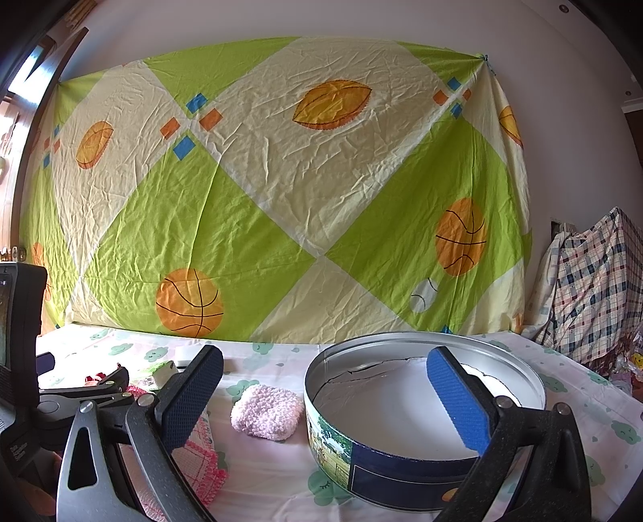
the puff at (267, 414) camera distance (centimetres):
22.2
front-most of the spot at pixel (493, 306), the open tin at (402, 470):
open tin at (402, 470)
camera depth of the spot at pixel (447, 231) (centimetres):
45.0
